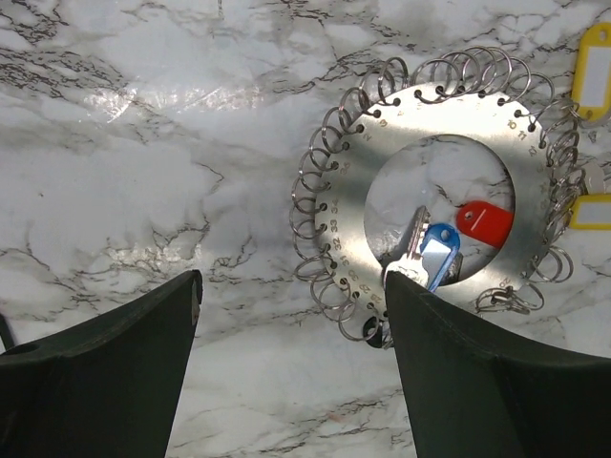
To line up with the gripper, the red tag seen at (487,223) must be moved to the left in this image.
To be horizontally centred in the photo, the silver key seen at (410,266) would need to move left.
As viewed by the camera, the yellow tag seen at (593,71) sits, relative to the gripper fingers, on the right.
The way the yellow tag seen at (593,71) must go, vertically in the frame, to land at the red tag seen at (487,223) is down.
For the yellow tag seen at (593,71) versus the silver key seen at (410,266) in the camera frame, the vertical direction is up.
